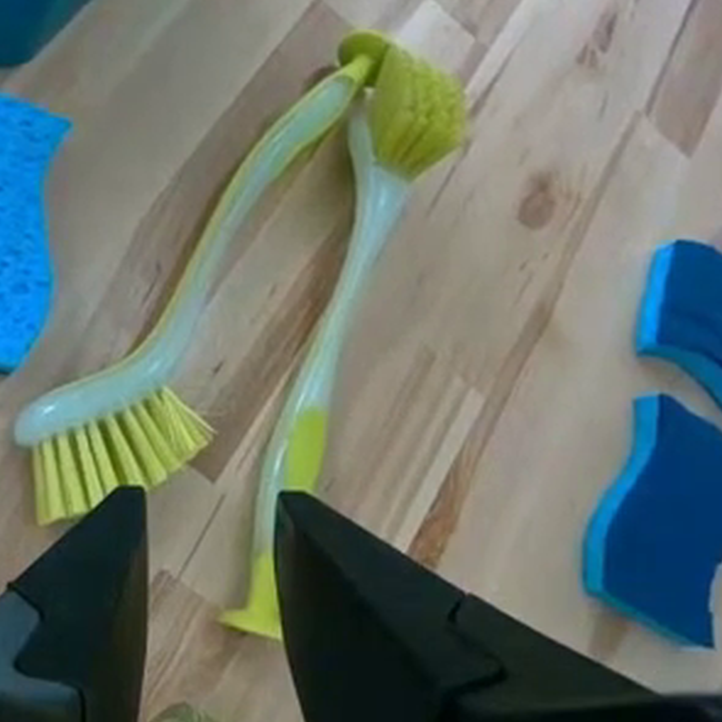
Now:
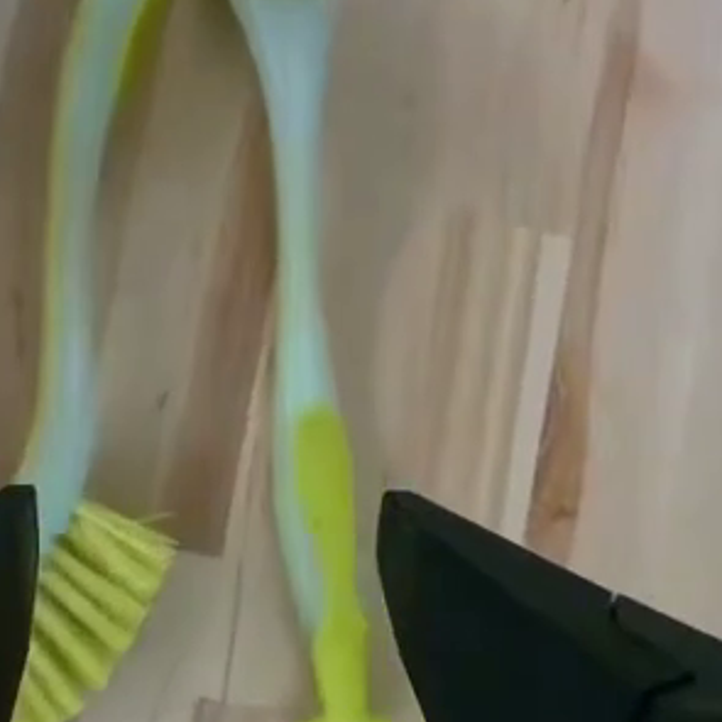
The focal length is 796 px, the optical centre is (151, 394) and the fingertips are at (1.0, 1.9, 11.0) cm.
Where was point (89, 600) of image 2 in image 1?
[147, 439]
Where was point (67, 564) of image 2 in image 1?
[142, 414]
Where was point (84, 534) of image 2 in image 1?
[163, 402]
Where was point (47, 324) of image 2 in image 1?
[180, 283]
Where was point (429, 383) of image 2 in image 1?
[377, 440]
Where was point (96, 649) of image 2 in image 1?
[140, 474]
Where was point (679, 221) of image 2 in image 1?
[546, 419]
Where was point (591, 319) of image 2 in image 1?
[481, 450]
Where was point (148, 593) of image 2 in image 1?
[183, 457]
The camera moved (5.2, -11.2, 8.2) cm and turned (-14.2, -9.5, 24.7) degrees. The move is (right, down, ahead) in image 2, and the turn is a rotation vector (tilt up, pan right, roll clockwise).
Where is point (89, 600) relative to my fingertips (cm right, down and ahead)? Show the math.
In image 1: (147, 439)
Lens distortion: small
Without the rotation = (147, 439) rotated by (14.2, 9.5, -24.7) degrees = (255, 213)
Disparity in y = 213 − 600 = -387 px
Pixels from centre = 213 − 394 = -181 px
Depth = (focal length × move down − pixels from centre × move ahead) / disparity = (796 × (-11.2) − (-181) × 8.2) / (-387) = (-8915.2 − (-1484.2)) / (-387) = -7431 / (-387) = 19.2 cm
Right of the camera = (x − centre x) × depth / focal length = (89 − 151) × 19.2 / 796 = -1.5 cm
Down from the camera = (y − centre y) × depth / focal length = (600 − 394) × 19.2 / 796 = 5.0 cm
Offset = (right, down, depth) − fingertips = (-1.5, 5.0, 19.2) − (1.0, 1.9, 11.0) = (-2.5, 3.1, 8.2) cm
Would the fingertips close on that exact spot? no
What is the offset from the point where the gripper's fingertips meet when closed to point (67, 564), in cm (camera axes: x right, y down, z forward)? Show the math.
In image 1: (142, 414)
Lens distortion: small
Without the rotation = (142, 414) rotated by (14.2, 9.5, -24.7) degrees = (239, 192)
Disparity in y = 192 − 564 = -372 px
Pixels from centre = 192 − 394 = -202 px
Depth = (focal length × move down − pixels from centre × move ahead) / disparity = (796 × (-11.2) − (-202) × 8.2) / (-372) = (-8915.2 − (-1656.4)) / (-372) = -7258.8 / (-372) = 19.5 cm
Right of the camera = (x − centre x) × depth / focal length = (67 − 151) × 19.5 / 796 = -2.1 cm
Down from the camera = (y − centre y) × depth / focal length = (564 − 394) × 19.5 / 796 = 4.2 cm
Offset = (right, down, depth) − fingertips = (-2.1, 4.2, 19.5) − (1.0, 1.9, 11.0) = (-3.1, 2.3, 8.5) cm
Would the fingertips close on that exact spot? no
